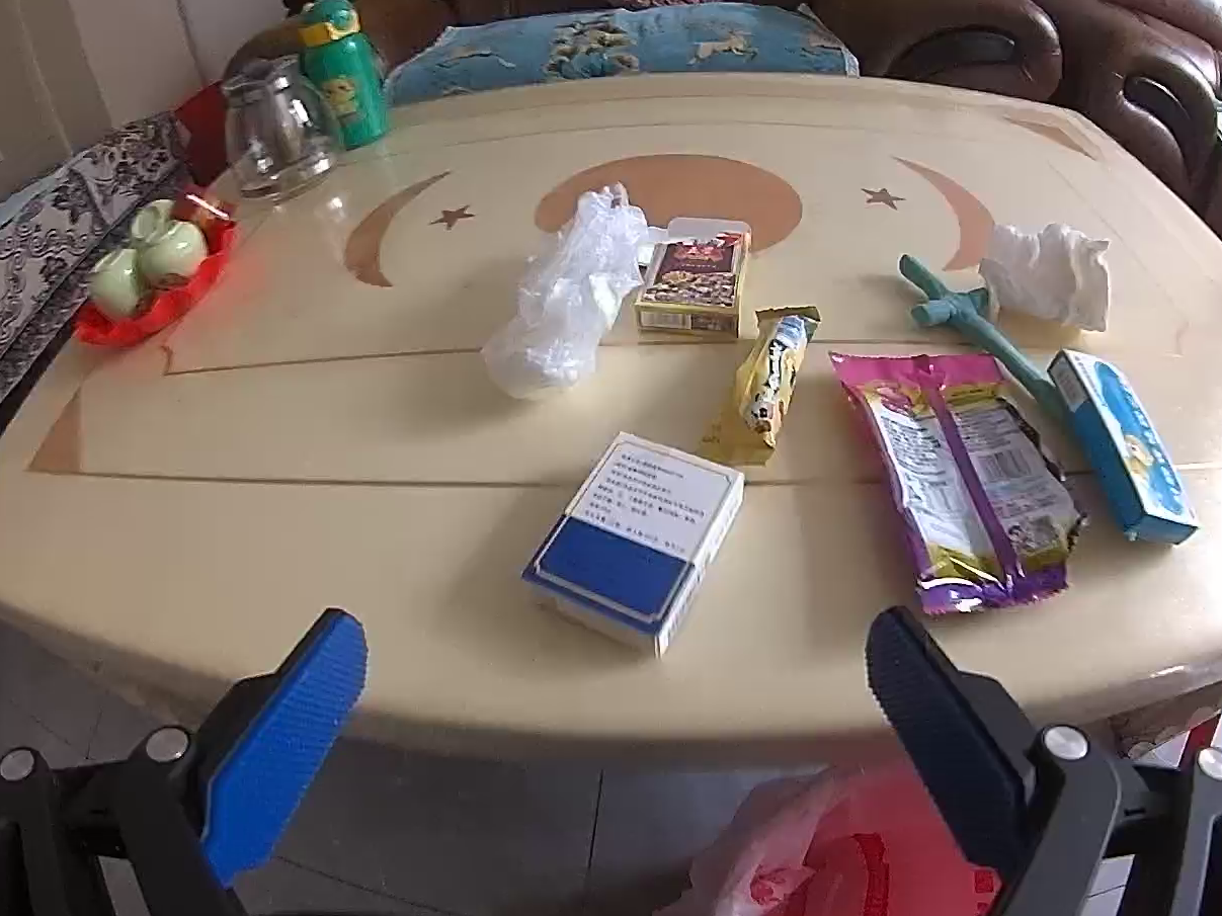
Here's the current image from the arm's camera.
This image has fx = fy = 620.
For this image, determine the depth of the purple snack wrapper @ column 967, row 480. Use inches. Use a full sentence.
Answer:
The purple snack wrapper @ column 967, row 480 has a depth from the camera of 10.4 inches.
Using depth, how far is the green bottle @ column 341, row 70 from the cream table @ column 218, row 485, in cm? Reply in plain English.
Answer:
Straight-line distance, the green bottle @ column 341, row 70 to the cream table @ column 218, row 485: 54.2 centimetres.
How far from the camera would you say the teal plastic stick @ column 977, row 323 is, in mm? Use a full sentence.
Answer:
Looking through the camera, the teal plastic stick @ column 977, row 323 is about 325 millimetres away.
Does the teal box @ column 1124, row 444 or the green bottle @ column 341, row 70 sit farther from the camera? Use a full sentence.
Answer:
Between the teal box @ column 1124, row 444 and the green bottle @ column 341, row 70, the more distant from the lens is the green bottle.
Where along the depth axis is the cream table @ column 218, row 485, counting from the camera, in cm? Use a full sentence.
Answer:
The distance from the camera to the cream table @ column 218, row 485 is 31.9 centimetres.
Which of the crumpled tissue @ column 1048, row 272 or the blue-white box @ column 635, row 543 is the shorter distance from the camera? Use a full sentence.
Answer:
Of the crumpled tissue @ column 1048, row 272 and the blue-white box @ column 635, row 543, nearest the camera position is the blue-white box.
